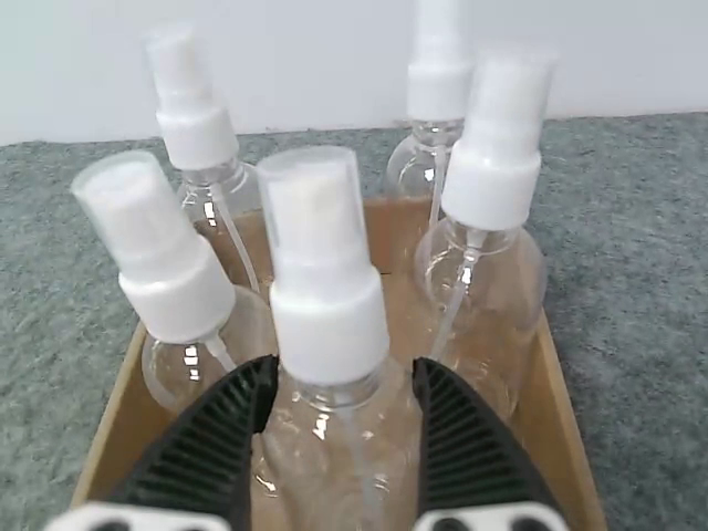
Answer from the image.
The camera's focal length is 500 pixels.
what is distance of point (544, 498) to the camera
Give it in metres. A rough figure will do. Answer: 0.08 metres.
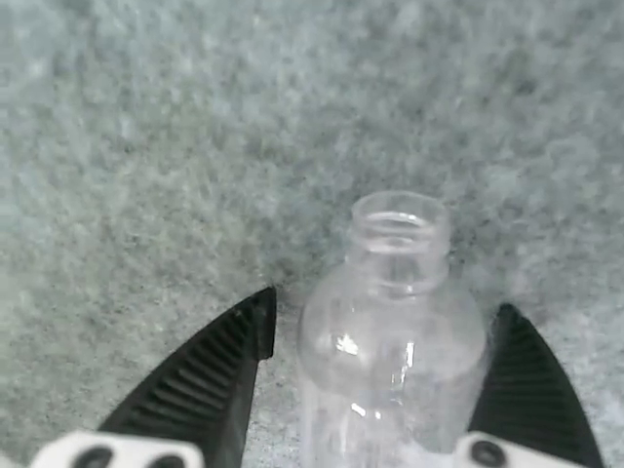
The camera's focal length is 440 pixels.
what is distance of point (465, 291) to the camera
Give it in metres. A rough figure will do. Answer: 0.11 metres.
